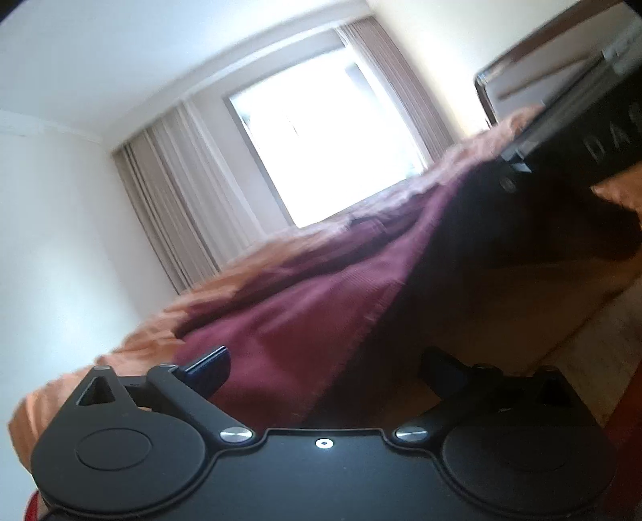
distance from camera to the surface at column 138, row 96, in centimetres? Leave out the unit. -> 215.6
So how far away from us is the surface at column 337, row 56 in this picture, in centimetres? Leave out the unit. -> 264.4
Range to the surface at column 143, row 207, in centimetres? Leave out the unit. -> 270.6
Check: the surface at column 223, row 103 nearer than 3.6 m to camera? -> Yes.
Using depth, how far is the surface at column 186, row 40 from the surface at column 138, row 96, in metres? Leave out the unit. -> 0.791
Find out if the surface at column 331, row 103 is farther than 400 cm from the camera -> No.
